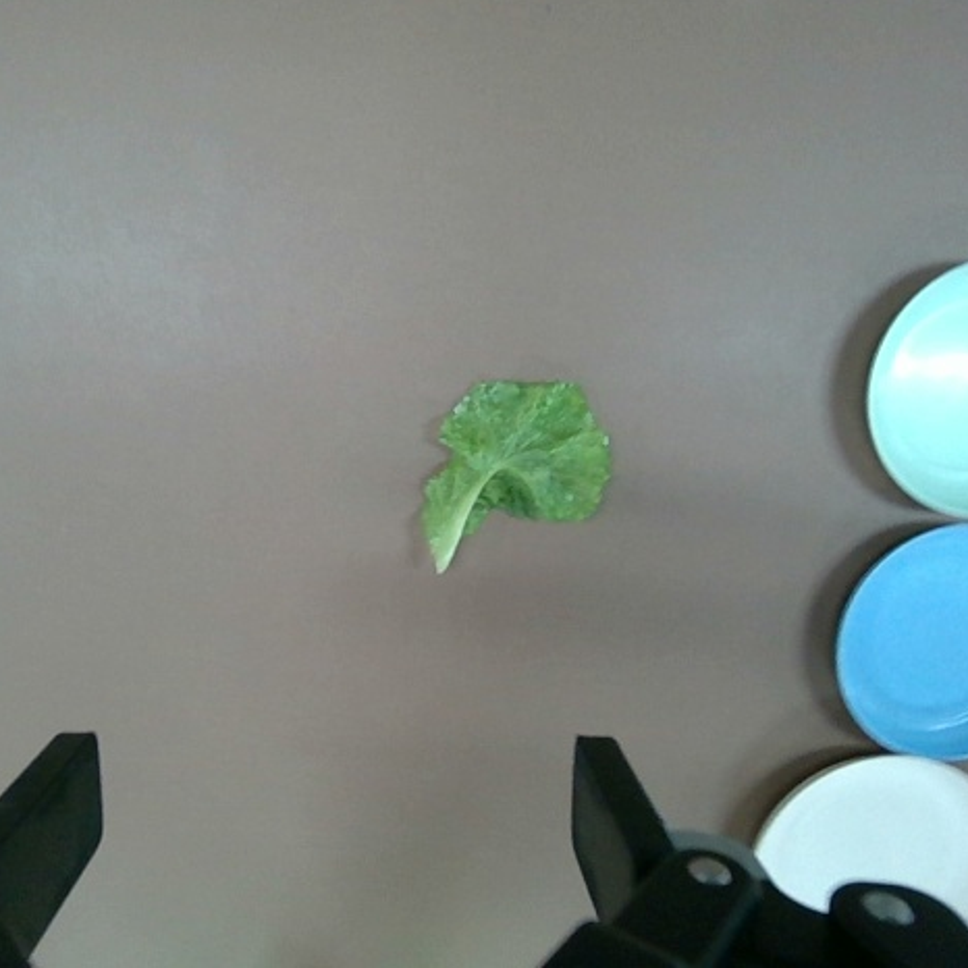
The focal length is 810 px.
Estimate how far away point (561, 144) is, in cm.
60.2
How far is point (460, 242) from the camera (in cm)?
60.8
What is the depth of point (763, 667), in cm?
66.7
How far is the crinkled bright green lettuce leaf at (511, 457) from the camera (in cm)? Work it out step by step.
Physical size ≈ 14.0 cm
Edges: (427, 490), (596, 426)
Size in the image = √((596 − 427)² + (490 − 426)²) = 181 px
Depth = focal length × physical size ÷ size in the image = 810 × 14.0 ÷ 181 = 62.7 cm
